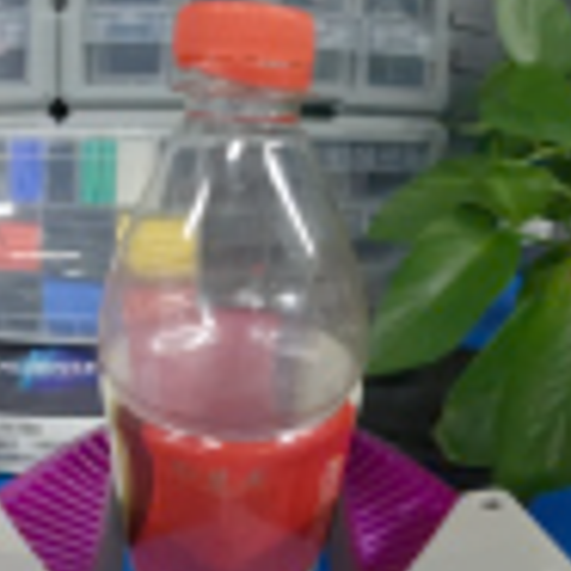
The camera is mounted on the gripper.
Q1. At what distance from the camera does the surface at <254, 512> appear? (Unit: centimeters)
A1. 9.7

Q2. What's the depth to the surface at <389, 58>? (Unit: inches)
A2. 14.0

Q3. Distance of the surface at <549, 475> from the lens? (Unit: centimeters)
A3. 16.1

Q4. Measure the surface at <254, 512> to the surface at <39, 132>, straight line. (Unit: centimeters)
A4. 27.6

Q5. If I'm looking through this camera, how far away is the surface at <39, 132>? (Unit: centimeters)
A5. 29.1

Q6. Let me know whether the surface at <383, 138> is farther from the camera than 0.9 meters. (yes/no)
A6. no

